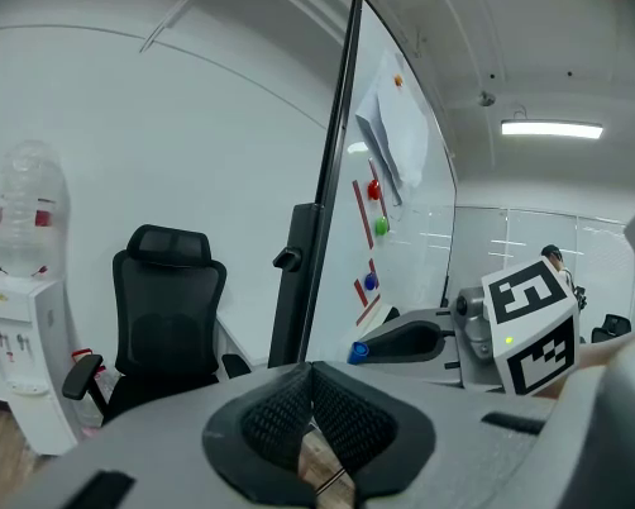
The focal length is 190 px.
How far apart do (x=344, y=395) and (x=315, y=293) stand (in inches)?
5.26

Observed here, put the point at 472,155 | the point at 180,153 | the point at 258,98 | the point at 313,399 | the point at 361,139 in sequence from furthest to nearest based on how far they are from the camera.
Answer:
the point at 472,155, the point at 258,98, the point at 180,153, the point at 361,139, the point at 313,399

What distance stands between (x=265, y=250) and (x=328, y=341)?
0.959 meters

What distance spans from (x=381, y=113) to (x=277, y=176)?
3.289 feet

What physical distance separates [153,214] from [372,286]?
38.46 inches

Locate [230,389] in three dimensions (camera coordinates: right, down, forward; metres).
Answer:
(-0.036, 0.057, 0.065)

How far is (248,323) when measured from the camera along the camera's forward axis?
978mm

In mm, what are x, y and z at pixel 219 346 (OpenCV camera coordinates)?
(-496, 463, 833)

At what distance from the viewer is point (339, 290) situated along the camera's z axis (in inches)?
9.58

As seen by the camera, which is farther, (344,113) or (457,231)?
(457,231)

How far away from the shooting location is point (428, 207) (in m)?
0.540

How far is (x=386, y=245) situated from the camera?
1.089 ft

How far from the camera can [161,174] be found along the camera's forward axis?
28.29 inches

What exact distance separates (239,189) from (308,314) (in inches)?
39.67

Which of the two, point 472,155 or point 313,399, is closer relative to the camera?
point 313,399

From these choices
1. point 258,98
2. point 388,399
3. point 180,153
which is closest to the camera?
point 388,399

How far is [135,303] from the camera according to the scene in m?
0.602

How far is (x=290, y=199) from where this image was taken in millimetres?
1232

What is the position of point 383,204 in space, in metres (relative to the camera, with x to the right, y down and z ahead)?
(0.111, -0.084, 0.309)

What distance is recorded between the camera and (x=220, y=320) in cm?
83.1

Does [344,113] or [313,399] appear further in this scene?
[344,113]

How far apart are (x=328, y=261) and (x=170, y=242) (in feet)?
2.649

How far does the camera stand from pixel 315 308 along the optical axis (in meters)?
0.213
